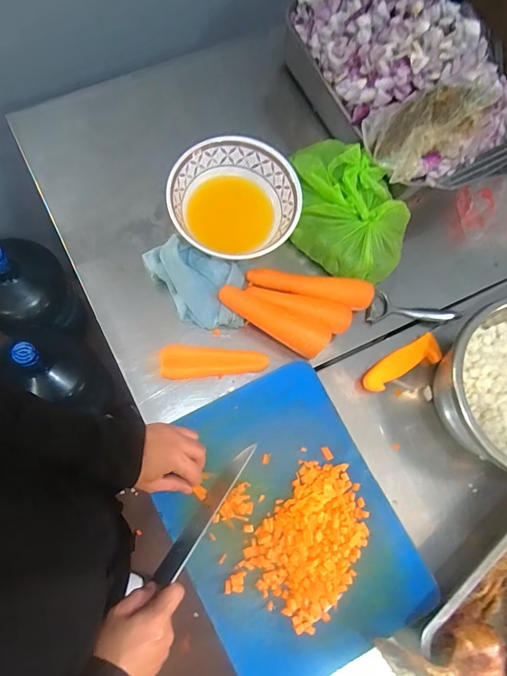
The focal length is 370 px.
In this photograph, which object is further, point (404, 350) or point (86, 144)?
point (86, 144)

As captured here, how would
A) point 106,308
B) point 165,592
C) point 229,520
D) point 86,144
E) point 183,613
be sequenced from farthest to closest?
point 183,613 → point 86,144 → point 106,308 → point 229,520 → point 165,592

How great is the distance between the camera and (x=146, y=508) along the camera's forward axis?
3.879ft

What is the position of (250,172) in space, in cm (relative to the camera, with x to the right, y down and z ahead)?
(-1.3, -25.5, 66.2)

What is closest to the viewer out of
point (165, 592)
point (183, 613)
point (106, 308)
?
point (165, 592)

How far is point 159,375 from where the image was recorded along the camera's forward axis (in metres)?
0.554

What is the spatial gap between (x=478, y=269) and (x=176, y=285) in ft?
1.661

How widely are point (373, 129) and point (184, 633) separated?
1.391 m

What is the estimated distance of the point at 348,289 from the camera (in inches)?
24.40

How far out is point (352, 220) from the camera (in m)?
0.626

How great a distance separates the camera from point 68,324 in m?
1.097

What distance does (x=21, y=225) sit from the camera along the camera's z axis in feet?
3.731

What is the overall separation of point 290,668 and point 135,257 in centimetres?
64.4

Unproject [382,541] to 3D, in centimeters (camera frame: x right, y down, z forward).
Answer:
(18.1, 29.0, 51.4)

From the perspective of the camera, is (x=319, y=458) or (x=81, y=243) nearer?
(x=319, y=458)

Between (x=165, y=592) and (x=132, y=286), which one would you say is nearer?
(x=165, y=592)

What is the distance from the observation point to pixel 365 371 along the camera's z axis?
2.035 feet

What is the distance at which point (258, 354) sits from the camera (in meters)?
0.591

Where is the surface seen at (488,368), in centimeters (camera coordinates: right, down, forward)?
(33.6, 5.3, 59.6)

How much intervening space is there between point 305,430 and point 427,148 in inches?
17.22

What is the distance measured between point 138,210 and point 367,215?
36.5cm

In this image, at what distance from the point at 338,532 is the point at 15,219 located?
1.212 meters

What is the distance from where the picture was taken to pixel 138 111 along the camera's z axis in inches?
28.51
